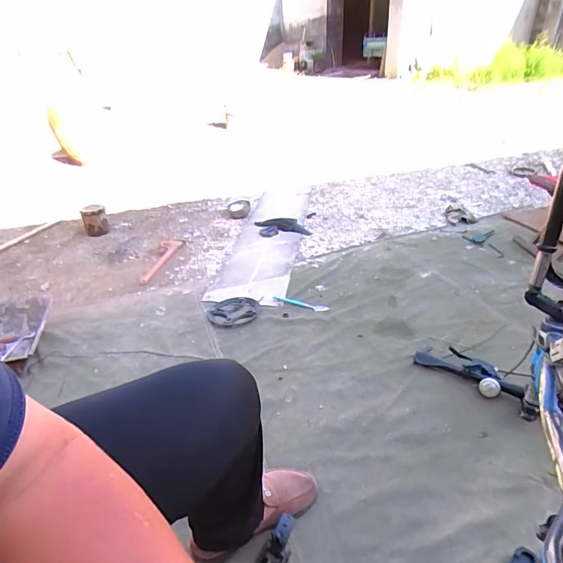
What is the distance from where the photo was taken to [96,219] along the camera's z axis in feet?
6.739

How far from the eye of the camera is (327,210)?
78.77 inches

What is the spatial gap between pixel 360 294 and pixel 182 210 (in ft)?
4.160

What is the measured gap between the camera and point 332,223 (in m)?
1.856

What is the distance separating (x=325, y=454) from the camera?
879 mm

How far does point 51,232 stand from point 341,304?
5.405 ft

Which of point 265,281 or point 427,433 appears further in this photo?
point 265,281

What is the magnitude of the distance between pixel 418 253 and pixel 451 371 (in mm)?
642

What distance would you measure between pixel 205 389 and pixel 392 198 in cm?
185.7

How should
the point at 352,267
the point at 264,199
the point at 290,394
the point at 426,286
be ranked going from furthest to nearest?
the point at 264,199, the point at 352,267, the point at 426,286, the point at 290,394

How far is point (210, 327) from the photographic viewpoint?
1.301m

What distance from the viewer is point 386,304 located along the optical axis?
133.3 centimetres

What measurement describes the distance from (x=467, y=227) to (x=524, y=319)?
61.4cm

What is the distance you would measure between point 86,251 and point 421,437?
1.622 metres

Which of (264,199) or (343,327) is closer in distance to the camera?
(343,327)

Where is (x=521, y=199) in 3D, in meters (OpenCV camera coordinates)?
(1.197, -0.408, 1.995)

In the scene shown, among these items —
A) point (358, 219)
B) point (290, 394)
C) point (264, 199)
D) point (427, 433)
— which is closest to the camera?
point (427, 433)

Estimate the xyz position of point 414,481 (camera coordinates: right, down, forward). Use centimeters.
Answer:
(27.4, 41.1, 82.3)

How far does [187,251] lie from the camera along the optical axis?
182.6 cm

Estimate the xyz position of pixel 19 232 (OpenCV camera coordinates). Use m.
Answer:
(-1.351, -0.254, 2.066)

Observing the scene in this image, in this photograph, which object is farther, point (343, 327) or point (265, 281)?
point (265, 281)

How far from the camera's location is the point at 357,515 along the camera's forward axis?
770 millimetres

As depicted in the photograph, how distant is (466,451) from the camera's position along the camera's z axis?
34.18 inches
